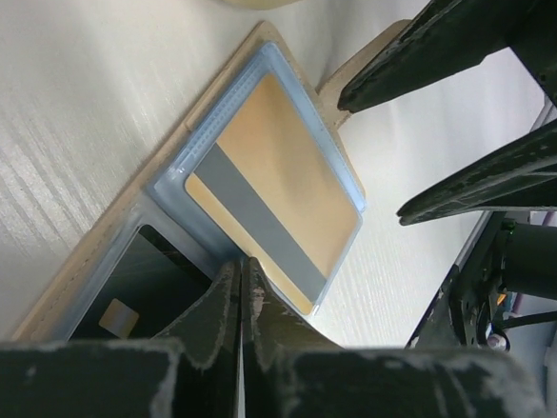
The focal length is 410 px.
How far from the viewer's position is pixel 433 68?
15.9cm

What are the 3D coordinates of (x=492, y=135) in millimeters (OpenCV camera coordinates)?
(186, -64, 374)

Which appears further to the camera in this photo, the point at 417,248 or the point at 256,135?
the point at 417,248

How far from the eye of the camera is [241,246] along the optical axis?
0.14m

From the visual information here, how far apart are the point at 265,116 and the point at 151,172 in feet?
0.15

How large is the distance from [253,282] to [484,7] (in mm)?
115

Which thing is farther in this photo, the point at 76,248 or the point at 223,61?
the point at 223,61

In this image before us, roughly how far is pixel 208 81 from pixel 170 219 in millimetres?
49

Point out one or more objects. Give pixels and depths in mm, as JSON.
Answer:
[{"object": "chip", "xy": [119, 318], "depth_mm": 113}]

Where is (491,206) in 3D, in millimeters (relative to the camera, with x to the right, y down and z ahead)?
(74, -1, 149)

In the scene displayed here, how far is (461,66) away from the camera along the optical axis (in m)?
0.17

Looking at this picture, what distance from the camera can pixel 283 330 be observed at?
81 mm

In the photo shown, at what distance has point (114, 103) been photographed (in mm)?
114

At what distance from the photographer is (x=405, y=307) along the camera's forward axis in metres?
0.27

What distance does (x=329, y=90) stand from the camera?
0.18 m

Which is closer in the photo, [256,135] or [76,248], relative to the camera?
[76,248]

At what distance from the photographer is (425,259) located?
28.7cm

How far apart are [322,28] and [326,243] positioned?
9.4 centimetres
